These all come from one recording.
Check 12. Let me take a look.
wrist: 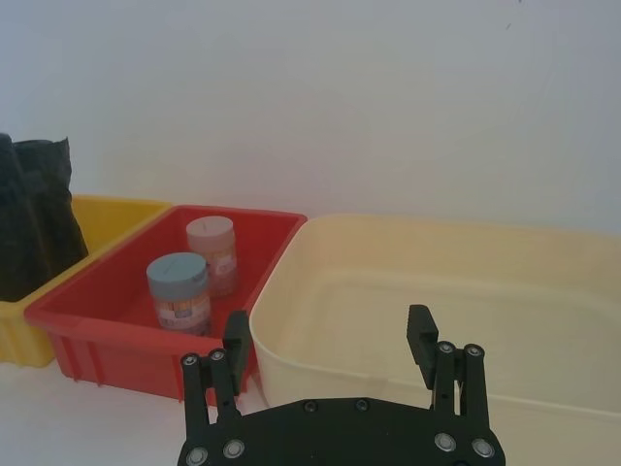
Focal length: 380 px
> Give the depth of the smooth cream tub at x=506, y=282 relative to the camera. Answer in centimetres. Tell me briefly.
That's 43.3 centimetres.
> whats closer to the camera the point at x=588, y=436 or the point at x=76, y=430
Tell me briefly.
The point at x=588, y=436 is nearer.
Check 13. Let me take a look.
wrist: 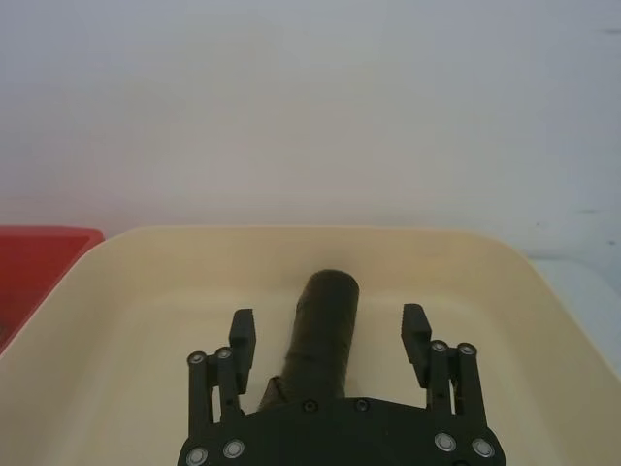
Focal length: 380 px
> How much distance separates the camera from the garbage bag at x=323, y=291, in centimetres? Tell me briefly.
30.8 centimetres from the camera.
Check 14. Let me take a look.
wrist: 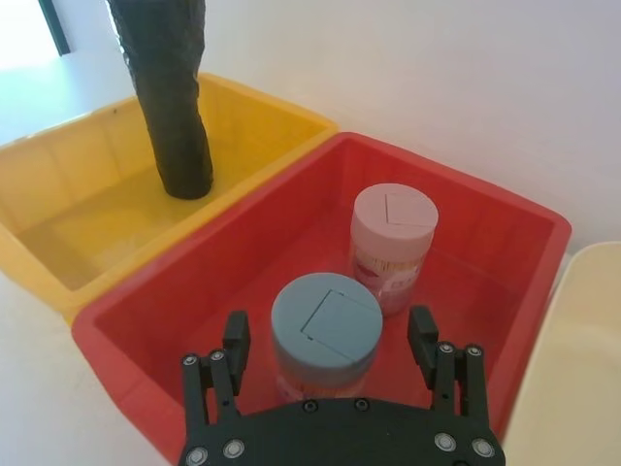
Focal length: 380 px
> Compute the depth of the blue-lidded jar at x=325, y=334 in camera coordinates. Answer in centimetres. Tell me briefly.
15.8 centimetres.
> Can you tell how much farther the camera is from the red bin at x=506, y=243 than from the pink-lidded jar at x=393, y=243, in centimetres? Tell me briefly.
The red bin at x=506, y=243 is farther by 5.7 centimetres.
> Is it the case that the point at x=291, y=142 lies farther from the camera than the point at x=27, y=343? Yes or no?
Yes.
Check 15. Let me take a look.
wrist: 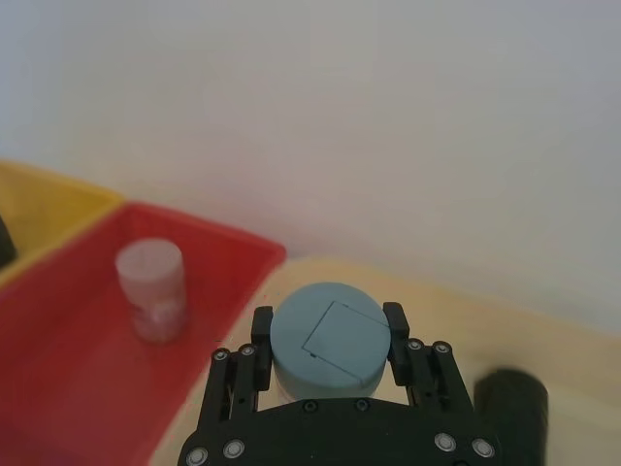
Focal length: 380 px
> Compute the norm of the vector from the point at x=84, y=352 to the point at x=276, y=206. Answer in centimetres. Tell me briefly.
Straight line: 25.8 centimetres.
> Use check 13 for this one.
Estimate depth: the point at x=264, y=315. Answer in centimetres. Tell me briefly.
That's 35.0 centimetres.
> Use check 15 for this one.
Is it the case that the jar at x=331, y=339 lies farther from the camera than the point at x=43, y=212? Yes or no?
No.
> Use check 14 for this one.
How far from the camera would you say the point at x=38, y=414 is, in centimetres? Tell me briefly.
Approximately 21.0 centimetres.
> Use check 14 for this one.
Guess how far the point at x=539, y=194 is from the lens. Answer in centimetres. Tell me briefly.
Its depth is about 31.4 centimetres.
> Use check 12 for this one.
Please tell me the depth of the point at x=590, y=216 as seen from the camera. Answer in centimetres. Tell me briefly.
Around 44.3 centimetres.
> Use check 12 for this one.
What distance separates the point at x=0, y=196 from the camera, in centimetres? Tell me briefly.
Maybe 33.3 centimetres.
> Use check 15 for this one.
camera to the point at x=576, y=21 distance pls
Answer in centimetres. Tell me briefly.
The camera is 28.1 centimetres from the point at x=576, y=21.
